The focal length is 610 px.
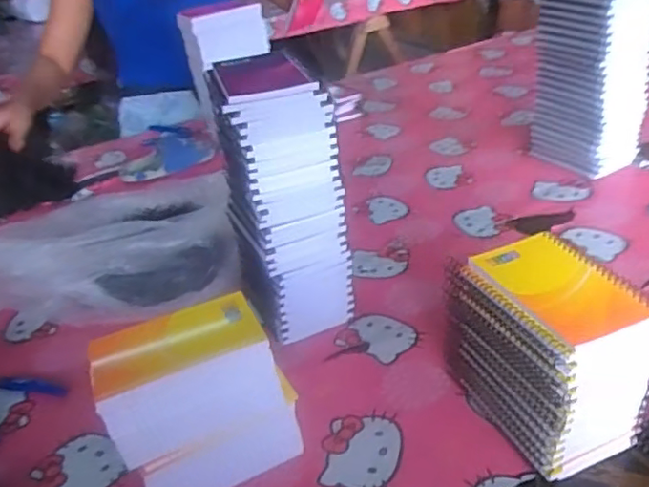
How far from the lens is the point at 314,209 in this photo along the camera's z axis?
0.62 meters

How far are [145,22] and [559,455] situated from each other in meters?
1.32

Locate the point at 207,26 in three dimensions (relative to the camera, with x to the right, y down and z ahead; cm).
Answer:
(-21.4, -39.6, 111.0)

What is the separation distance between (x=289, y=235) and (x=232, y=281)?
170 millimetres

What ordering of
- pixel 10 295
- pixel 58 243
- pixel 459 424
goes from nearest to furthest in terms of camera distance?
pixel 459 424 < pixel 58 243 < pixel 10 295

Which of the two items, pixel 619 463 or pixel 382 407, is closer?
pixel 619 463

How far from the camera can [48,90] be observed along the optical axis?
4.147 ft

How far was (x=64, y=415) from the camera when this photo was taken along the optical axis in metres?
0.62

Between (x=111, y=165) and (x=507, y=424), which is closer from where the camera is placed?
(x=507, y=424)

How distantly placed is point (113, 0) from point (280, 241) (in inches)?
40.16

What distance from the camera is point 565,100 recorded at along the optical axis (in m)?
0.93

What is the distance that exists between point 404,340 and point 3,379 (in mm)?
453

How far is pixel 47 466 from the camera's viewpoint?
1.873 ft

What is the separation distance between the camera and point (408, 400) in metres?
0.59

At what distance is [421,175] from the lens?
1.03m

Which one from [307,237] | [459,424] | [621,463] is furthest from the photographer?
[307,237]

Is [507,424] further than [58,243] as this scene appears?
No

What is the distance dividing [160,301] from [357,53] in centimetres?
233.7

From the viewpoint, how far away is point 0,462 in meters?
0.58

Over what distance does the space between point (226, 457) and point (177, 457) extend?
43 mm

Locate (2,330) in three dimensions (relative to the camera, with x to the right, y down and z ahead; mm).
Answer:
(-416, 113, 783)

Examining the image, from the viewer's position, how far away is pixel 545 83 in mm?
955

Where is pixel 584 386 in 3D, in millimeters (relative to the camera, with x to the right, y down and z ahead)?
(188, 103, 441)
